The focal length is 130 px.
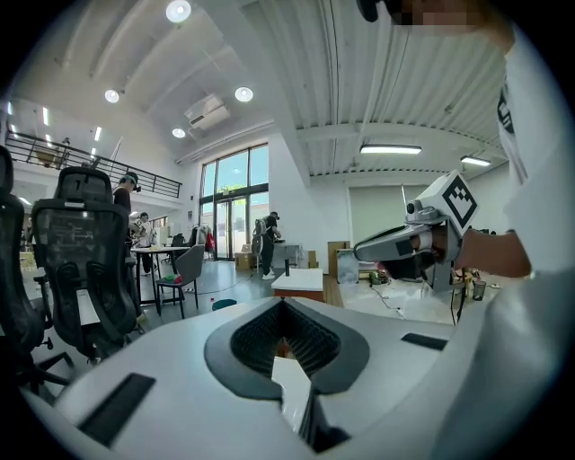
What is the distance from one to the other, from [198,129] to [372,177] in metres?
6.414

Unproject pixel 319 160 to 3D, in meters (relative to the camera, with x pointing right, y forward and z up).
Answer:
(0.795, 2.888, 1.631)

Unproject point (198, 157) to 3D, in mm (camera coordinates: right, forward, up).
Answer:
(-3854, 4957, 3224)

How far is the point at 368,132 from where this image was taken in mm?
1601

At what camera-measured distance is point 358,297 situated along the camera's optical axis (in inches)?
82.24

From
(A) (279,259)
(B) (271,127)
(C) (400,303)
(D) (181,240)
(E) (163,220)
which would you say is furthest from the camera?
(E) (163,220)

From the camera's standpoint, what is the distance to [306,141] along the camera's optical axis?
1.944 meters

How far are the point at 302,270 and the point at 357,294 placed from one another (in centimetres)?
156.4

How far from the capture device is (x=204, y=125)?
3856 millimetres

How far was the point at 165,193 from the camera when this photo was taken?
4.552 metres

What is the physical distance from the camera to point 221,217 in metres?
4.928

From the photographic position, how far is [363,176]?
11.070ft

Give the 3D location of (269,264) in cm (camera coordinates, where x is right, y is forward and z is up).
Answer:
(-35.0, 286.5, -74.6)

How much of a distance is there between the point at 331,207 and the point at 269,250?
2.110 m

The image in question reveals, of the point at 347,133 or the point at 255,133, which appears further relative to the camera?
the point at 255,133

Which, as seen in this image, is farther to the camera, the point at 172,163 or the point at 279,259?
the point at 172,163

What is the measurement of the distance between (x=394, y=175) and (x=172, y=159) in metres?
8.507

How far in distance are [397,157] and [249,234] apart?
479.2 centimetres

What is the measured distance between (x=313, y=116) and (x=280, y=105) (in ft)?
1.901

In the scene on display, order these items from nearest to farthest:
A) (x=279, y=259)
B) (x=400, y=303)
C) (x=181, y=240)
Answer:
(x=400, y=303), (x=279, y=259), (x=181, y=240)

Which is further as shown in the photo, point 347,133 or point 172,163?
point 172,163

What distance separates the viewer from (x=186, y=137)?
425.6cm

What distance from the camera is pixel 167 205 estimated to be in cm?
459.5
